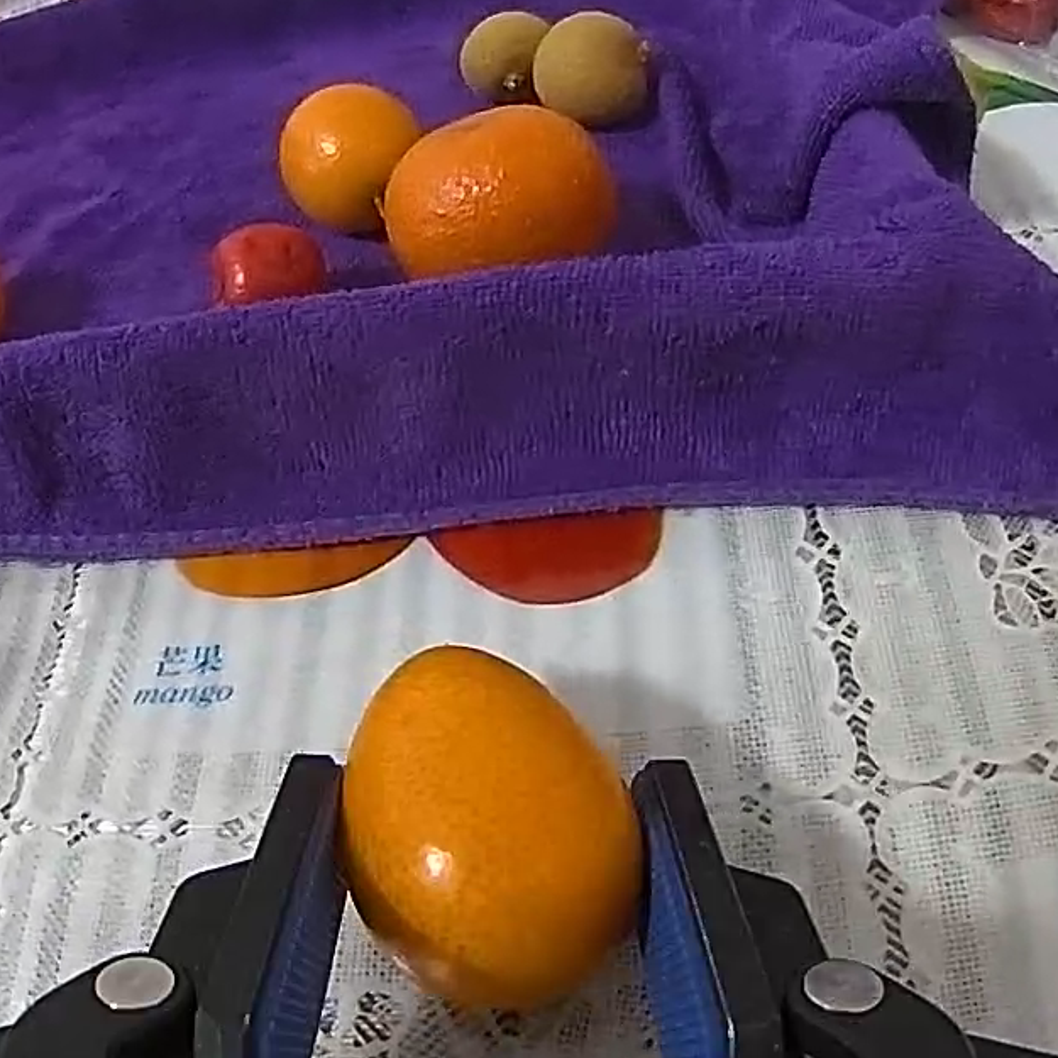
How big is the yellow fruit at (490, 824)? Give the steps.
True size ≈ 3.1 cm
Edge pixels: (377, 938), (583, 732)
Size in the image = √((583 - 377)² + (938 - 732)²) = 291 px
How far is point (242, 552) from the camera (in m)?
0.170
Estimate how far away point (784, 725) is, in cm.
13.4
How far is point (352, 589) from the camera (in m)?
0.162
